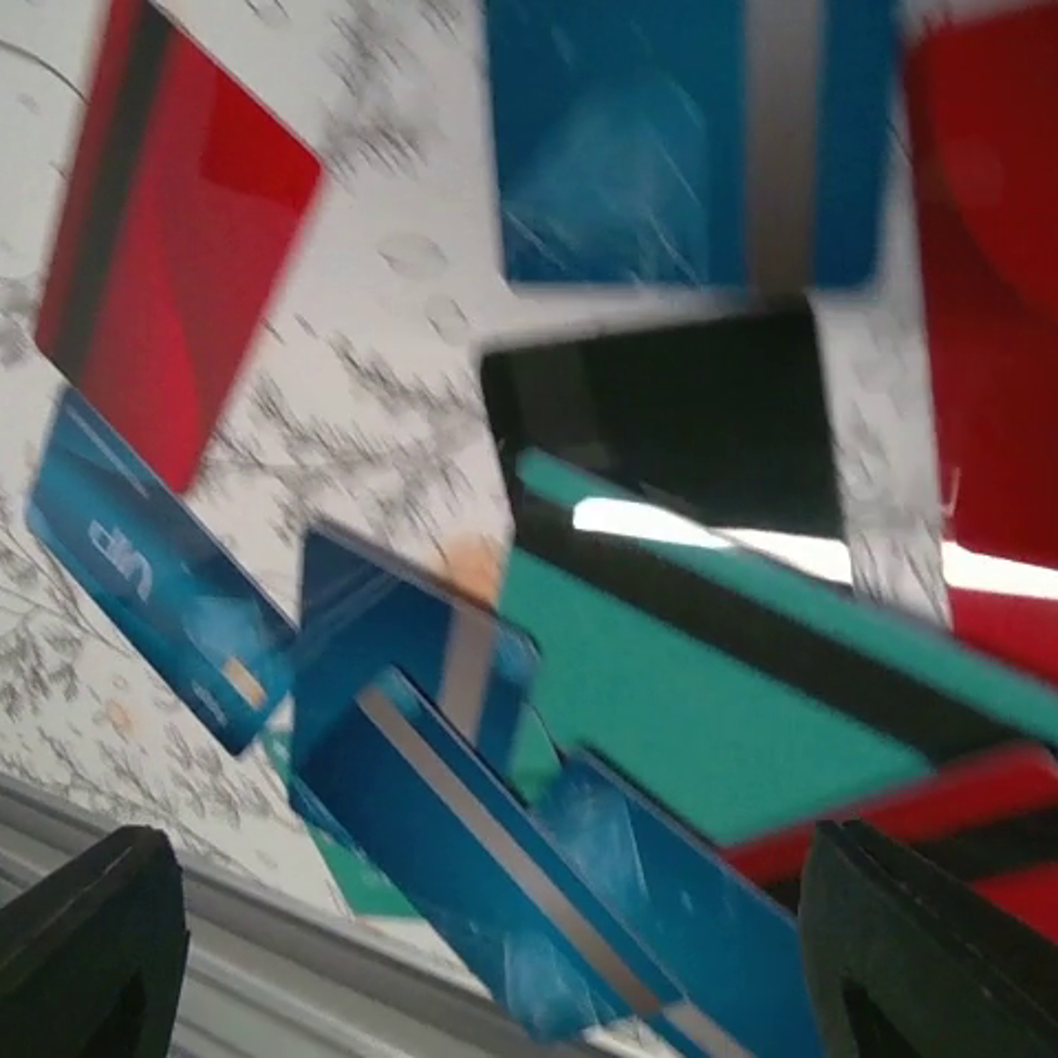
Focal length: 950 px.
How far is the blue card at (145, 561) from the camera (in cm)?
23.1
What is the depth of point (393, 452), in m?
0.168
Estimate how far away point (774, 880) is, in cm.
15.7
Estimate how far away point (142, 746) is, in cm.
26.1
